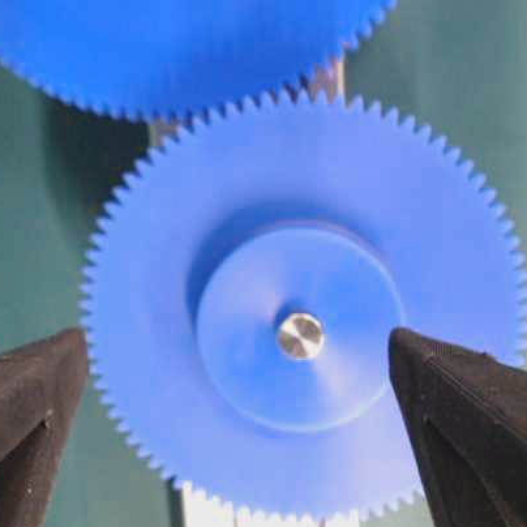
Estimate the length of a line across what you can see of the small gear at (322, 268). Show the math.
True span ~ 12.3 cm
Edges: (162, 474), (430, 132)
Span in pixels = sqrt((430 - 162)**2 + (474 - 132)**2) = 434 px
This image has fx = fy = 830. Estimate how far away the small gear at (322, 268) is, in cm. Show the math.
Distance from the camera = focal length * true span / span in pixels = 830 * 12.3 / 434 = 23.5 cm
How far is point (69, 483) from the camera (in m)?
0.320
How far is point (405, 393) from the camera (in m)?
0.152
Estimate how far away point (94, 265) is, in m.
0.233
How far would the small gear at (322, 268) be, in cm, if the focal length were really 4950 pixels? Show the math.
Distance from the camera = focal length * true span / span in pixels = 4950 * 12.3 / 434 = 140.3 cm
